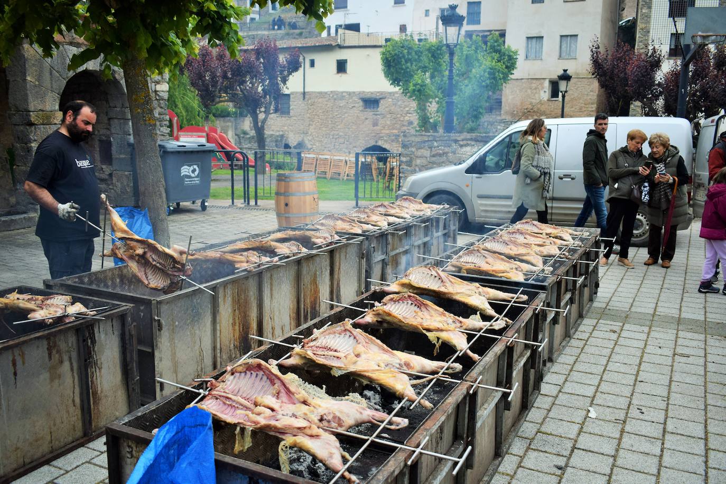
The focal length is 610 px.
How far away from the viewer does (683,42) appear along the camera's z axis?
558 inches

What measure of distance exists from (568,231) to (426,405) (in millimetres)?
5065

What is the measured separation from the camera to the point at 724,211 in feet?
24.9

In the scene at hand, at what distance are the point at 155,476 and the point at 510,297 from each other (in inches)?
127

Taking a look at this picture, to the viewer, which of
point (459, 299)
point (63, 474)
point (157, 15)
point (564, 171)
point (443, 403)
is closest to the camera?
point (443, 403)

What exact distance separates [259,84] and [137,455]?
3640cm

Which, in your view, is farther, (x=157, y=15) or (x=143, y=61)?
(x=143, y=61)

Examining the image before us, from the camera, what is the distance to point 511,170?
11.5 m

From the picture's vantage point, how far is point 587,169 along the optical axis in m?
9.39

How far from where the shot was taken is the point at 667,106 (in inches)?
1068

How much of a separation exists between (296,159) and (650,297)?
26.5m

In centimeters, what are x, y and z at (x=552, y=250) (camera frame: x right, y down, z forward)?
(203, 9, 646)

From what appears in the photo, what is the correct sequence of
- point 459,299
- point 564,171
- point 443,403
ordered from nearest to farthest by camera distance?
point 443,403 < point 459,299 < point 564,171

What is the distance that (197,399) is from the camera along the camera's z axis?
293 centimetres

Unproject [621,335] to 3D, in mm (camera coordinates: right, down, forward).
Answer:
(2856, 1035, 6684)

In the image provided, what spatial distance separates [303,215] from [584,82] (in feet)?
106

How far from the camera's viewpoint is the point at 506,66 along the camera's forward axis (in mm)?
33531

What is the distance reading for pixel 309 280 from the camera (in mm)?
6289

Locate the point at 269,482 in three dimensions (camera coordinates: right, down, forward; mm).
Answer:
(-365, 940, 2369)

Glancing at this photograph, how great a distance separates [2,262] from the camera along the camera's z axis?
9.20 m

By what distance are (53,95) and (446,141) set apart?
895 cm

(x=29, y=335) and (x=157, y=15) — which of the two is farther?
(x=157, y=15)

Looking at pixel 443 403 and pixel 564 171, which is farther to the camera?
pixel 564 171
